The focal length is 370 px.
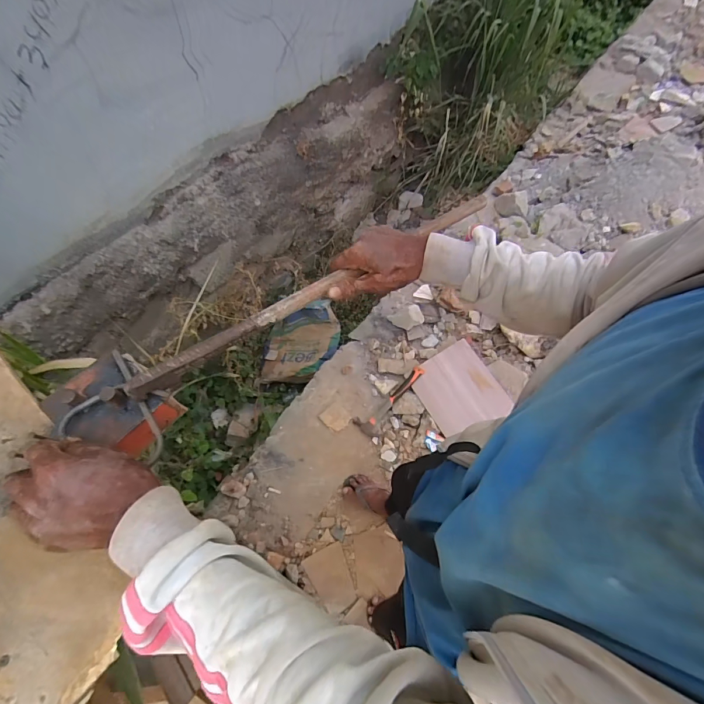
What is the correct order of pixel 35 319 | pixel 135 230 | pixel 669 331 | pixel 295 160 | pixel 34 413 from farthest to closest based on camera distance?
pixel 295 160, pixel 135 230, pixel 35 319, pixel 34 413, pixel 669 331

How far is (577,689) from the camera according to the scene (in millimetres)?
128

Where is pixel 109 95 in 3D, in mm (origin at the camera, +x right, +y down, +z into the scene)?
(-640, -677, 981)

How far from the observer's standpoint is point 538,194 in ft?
6.678

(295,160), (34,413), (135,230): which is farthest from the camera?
(295,160)

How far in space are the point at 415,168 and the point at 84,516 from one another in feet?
8.884

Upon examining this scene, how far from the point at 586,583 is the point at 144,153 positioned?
4.733ft

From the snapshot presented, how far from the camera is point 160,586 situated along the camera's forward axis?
0.270 meters

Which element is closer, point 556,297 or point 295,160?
point 556,297

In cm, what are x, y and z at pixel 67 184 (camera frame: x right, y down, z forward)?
(-79.5, -46.7, 103.9)

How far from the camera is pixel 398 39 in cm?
193.0

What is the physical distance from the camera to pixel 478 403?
141.6 centimetres

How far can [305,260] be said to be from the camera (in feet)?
6.909

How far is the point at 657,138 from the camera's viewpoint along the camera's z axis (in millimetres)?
2019

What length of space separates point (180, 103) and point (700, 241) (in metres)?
1.376

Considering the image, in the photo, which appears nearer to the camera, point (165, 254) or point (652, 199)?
point (165, 254)

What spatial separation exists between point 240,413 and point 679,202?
92.36 inches

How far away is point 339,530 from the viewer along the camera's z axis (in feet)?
4.211

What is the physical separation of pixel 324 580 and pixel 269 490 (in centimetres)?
34.1

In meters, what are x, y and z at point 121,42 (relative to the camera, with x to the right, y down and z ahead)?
(-0.566, -0.762, 0.914)

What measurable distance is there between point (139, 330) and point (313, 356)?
2.635ft

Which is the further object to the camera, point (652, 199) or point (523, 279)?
point (652, 199)

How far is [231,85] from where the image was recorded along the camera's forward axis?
125.3 cm
